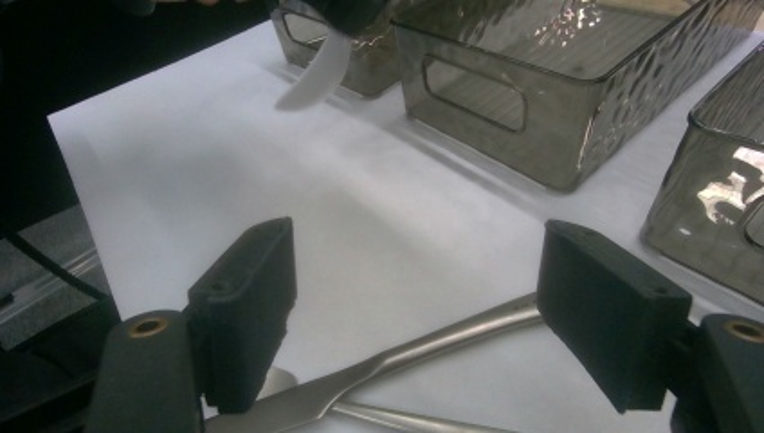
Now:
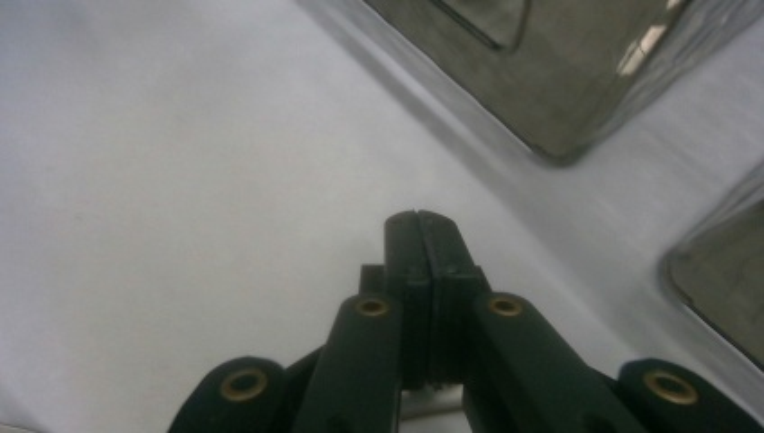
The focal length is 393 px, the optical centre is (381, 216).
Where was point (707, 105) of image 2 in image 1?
[649, 152]
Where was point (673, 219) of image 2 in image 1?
[642, 213]
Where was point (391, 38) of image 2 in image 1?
[446, 141]
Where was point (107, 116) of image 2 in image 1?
[276, 201]
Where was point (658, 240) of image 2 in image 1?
[636, 225]
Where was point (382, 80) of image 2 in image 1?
[445, 163]
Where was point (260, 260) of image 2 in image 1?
[390, 264]
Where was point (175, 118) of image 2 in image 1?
[320, 197]
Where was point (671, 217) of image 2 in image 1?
[641, 212]
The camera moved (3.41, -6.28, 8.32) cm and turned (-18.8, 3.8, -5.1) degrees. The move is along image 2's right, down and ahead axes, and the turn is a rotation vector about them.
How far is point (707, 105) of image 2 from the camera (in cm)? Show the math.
Same point in image 1: (649, 152)
Lens distortion: small
With the camera's turn undone = (649, 152) rotated by (18.8, -3.8, 5.1) degrees = (648, 39)
Disparity in y = 39 - 105 = -66 px
Pixels from centre = 39 - 216 = -177 px
Depth = (focal length × move down - pixels from centre × move ahead) / disparity = (393 × (-6.28) - (-177) × 8.32) / (-66) = (-2468.04 - (-1472.64)) / (-66) = -995.4 / (-66) = 15.1 cm
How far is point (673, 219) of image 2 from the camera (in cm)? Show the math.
Same point in image 1: (642, 213)
Lens distortion: small
With the camera's turn undone = (642, 213) rotated by (18.8, -3.8, 5.1) degrees = (622, 105)
Disparity in y = 105 - 219 = -114 px
Pixels from centre = 105 - 216 = -111 px
Depth = (focal length × move down - pixels from centre × move ahead) / disparity = (393 × (-6.28) - (-111) × 8.32) / (-114) = (-2468.04 - (-923.52)) / (-114) = -1544.52 / (-114) = 13.5 cm
